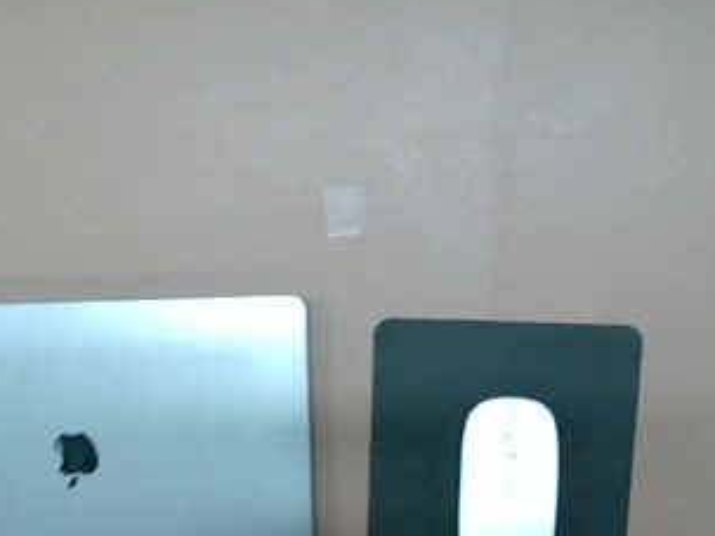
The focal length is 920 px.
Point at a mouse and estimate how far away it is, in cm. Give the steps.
Position in the image: (508, 461)
Endpoints: (461, 486), (558, 486)
Size in pixels = 558 - 461 = 97 px
Actual size ~ 6.0 cm
Distance = focal length * actual size / size in pixels = 920 * 6.0 / 97 = 56.9 cm
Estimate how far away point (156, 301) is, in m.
0.576
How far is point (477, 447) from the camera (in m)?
0.574
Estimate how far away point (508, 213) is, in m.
0.551
